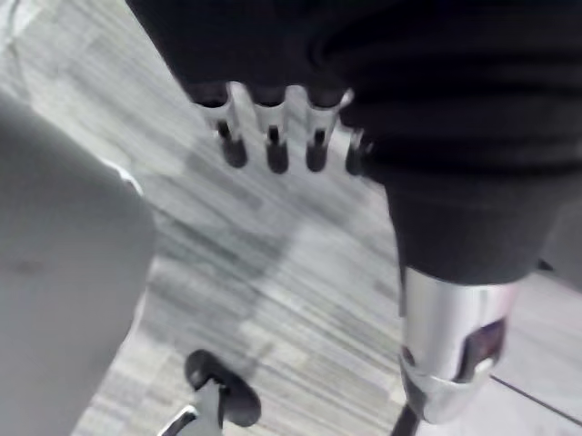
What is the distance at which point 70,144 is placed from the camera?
6.38 inches

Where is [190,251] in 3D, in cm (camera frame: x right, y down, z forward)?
(-22.9, 5.1, 57.6)

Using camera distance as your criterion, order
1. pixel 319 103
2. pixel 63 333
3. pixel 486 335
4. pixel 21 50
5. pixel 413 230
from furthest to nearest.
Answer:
pixel 21 50
pixel 63 333
pixel 319 103
pixel 486 335
pixel 413 230

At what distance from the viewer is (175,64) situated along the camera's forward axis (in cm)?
7.7

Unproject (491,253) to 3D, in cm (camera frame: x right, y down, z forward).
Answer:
(4.9, 0.7, 7.0)

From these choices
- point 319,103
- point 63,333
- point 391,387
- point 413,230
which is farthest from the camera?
point 391,387

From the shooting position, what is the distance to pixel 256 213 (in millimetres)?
613

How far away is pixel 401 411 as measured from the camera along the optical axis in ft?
2.269

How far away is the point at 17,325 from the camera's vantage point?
123 mm

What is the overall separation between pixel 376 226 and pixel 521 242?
63.2 cm

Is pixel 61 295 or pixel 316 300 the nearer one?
pixel 61 295

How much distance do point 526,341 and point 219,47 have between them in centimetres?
77.2

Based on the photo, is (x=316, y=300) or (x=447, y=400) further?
(x=316, y=300)

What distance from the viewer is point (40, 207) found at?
0.126 metres

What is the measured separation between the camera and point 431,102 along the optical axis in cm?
5.3

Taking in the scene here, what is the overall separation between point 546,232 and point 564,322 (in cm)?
69.2

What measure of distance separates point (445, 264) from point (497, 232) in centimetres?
1.5

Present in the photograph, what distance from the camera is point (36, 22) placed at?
1.660 ft

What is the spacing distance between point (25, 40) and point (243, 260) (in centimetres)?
58.9

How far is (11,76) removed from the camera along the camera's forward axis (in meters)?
0.496

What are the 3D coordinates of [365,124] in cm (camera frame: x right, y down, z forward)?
(1.5, -2.4, 6.5)

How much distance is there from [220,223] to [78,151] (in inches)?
16.92

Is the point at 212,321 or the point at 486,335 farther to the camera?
the point at 212,321
